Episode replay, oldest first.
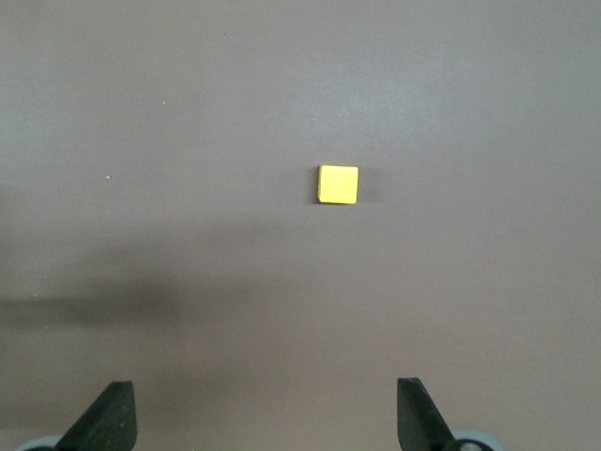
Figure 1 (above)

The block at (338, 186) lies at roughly 24.3 in from the camera.
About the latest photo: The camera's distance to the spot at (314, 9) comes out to 24.4 in.
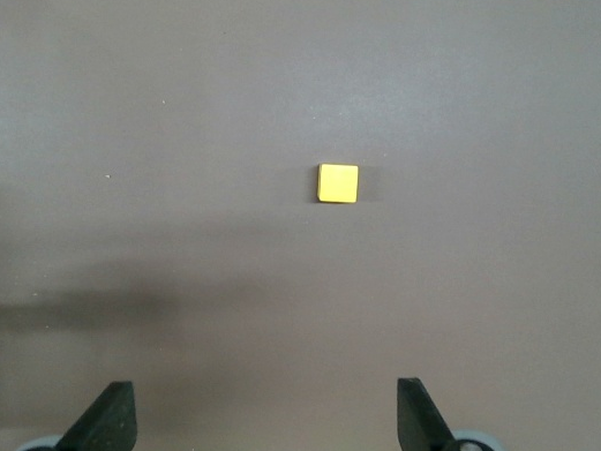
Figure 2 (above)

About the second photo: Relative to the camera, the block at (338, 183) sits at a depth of 24.3 in.
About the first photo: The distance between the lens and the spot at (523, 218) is 26.2 in.
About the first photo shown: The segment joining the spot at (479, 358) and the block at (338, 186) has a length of 14.0 in.
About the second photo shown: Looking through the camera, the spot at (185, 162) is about 25.6 in away.
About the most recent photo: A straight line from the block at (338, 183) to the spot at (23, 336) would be 21.4 in long.
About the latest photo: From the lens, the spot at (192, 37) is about 24.5 in away.
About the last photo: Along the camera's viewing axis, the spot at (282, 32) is 24.5 in out.
